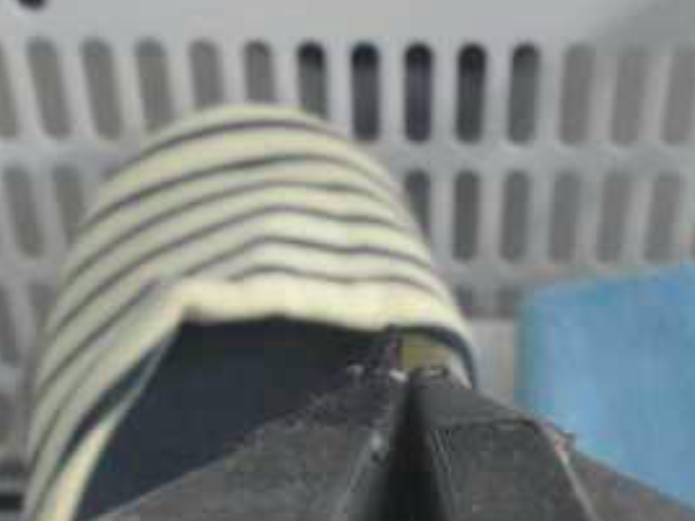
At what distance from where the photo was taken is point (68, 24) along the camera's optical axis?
49.2cm

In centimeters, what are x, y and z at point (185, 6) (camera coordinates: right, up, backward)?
(-4.7, 7.4, -48.6)

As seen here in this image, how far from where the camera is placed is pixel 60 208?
544 millimetres

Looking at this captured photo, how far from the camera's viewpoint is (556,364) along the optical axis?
0.44 metres

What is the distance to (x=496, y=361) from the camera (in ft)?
1.55

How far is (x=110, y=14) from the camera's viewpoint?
48.9cm

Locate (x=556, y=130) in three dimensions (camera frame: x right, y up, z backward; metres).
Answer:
(0.065, 0.040, -0.513)

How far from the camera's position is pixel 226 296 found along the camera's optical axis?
397 millimetres

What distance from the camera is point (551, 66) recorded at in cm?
49.8

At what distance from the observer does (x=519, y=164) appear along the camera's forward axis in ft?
1.71

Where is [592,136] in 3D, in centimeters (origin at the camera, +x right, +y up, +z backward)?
(7.6, 3.9, -51.4)

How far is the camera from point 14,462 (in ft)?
1.86
